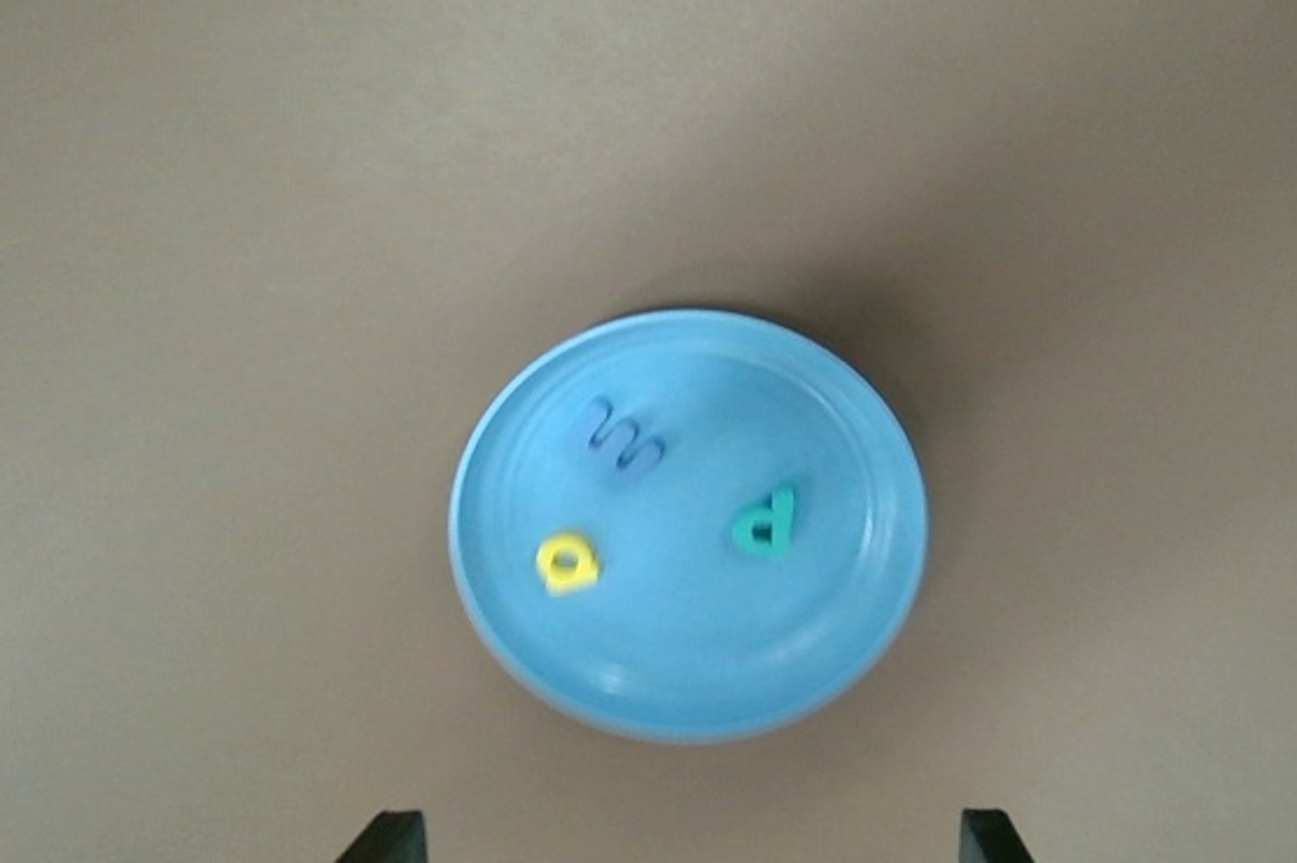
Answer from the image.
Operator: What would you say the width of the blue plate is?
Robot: Probably around 19.7 centimetres.
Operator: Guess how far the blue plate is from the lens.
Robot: 39.3 centimetres from the camera.
